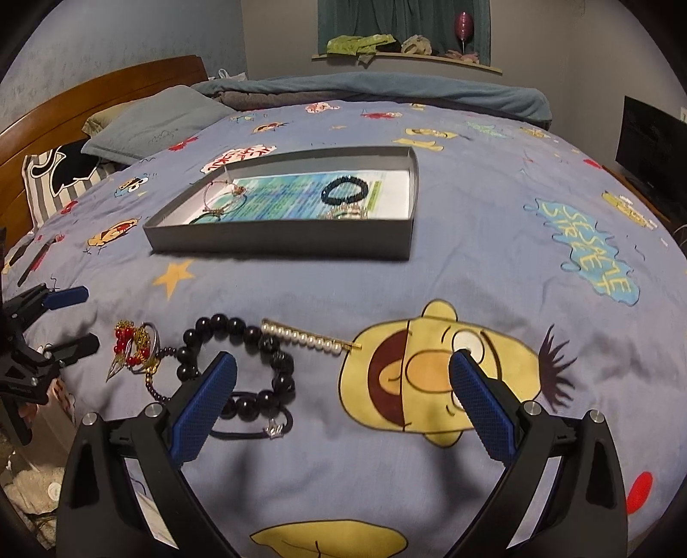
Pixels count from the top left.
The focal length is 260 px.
I'd like the distance from the camera to the blue cartoon bedspread at (472, 241). In centimeters, please.
20.5 centimeters
I'd like the distance from the camera to the pearl hair clip at (309, 337). In centimeters, please.
16.4 centimeters
I'd like the distance from the camera to the grey tray at (279, 245). In centimeters, please.
20.8 centimeters
I'd like the distance from the camera to the spot at (378, 136). In centimeters, please.
49.7 centimeters
